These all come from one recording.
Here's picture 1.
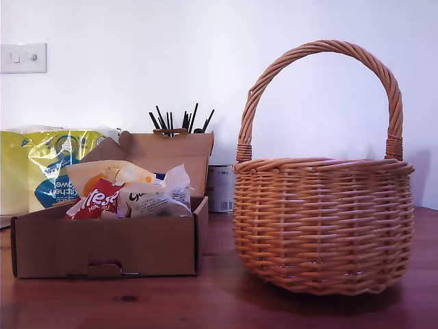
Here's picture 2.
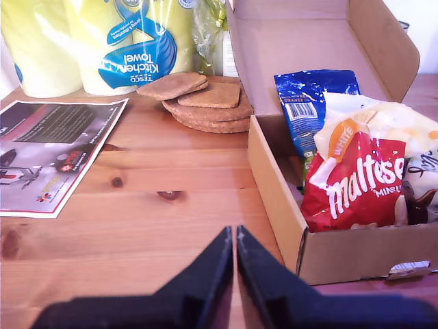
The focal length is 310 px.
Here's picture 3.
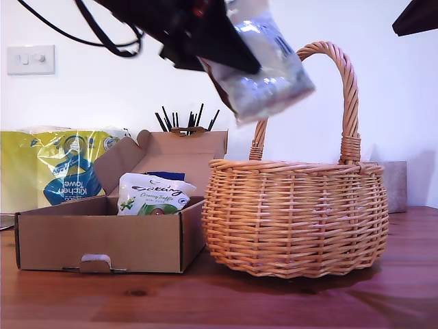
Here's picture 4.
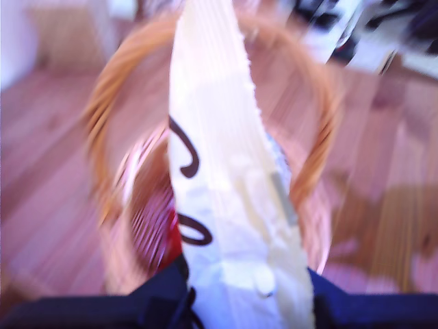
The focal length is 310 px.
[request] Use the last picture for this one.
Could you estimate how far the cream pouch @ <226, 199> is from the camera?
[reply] 73 mm
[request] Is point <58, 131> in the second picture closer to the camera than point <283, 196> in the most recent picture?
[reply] no
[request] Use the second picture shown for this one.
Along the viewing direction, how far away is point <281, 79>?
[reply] 390 mm
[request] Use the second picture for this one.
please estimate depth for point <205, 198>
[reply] 331 mm
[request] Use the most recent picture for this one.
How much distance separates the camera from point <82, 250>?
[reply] 365 mm
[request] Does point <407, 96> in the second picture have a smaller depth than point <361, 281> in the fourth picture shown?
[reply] no
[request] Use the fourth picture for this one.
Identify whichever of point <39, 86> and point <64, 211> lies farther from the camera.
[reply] point <39, 86>
